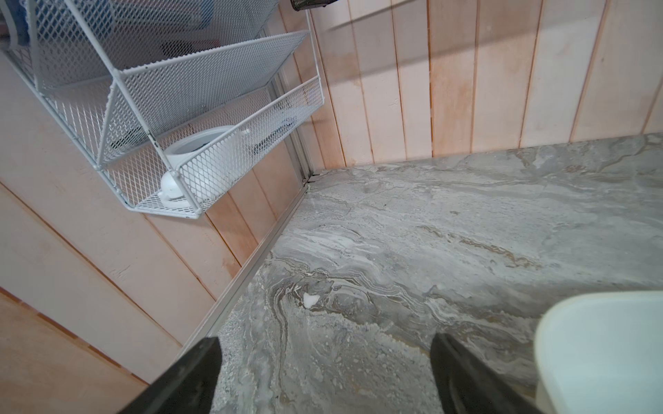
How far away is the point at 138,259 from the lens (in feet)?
0.918

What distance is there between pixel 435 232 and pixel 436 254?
35 mm

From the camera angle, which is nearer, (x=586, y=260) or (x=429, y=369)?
(x=429, y=369)

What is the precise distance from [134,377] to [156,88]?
0.304 metres

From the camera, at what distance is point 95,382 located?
24.6 centimetres

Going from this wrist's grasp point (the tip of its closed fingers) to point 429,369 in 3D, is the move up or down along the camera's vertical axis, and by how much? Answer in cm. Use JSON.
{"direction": "down", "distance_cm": 6.5}

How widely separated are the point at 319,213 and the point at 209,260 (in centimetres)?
18.3

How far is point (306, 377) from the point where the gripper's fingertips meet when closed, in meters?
0.142

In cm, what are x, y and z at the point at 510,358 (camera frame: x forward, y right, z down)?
(17.1, 13.6, 10.2)

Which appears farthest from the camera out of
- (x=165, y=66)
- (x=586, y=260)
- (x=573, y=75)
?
(x=573, y=75)

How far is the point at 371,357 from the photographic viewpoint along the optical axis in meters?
0.202

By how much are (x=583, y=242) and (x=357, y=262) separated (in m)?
0.219

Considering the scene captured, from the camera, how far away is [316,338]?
23.0 cm

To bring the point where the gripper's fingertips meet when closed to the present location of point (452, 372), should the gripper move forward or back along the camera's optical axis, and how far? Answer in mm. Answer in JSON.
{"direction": "back", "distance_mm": 17}

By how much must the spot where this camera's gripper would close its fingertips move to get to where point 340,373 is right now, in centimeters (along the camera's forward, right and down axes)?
(10.4, 1.3, 8.0)

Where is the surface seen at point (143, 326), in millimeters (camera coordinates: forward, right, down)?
(282, -222, 131)

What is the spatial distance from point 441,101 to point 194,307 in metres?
0.492

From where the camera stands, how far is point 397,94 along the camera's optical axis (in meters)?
0.414

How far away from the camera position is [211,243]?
354mm

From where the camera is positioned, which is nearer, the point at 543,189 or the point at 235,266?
the point at 543,189

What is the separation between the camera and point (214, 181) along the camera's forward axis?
227mm

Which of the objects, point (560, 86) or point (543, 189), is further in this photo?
point (560, 86)

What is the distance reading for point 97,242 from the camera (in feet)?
0.818

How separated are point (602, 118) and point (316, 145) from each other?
45.9 cm

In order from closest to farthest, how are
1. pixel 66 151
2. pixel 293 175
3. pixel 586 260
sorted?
pixel 586 260 → pixel 66 151 → pixel 293 175

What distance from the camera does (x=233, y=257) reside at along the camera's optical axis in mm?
381

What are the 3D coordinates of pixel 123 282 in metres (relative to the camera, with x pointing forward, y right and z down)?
(0.267, -0.233, 0.076)
